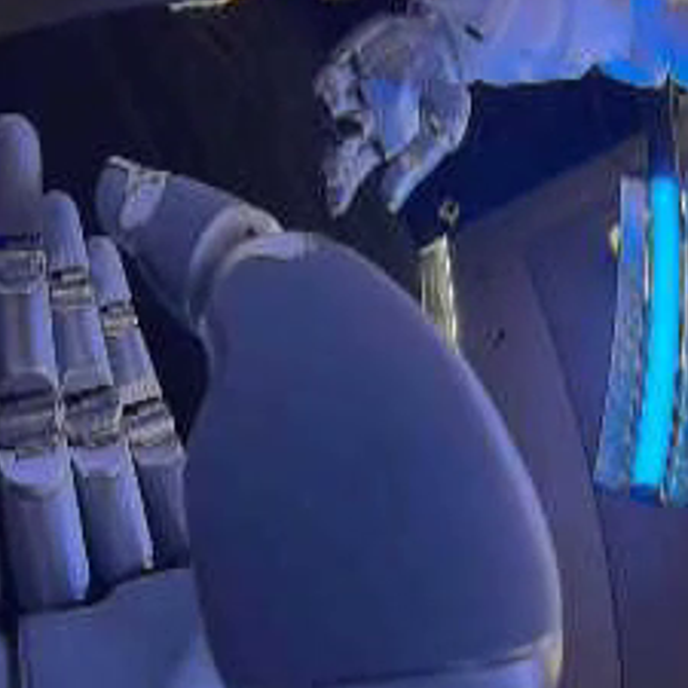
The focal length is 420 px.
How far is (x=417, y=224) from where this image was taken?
119.30 inches

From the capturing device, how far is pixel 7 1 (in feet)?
0.669

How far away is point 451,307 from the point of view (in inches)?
99.86

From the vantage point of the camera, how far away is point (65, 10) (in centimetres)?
29.0
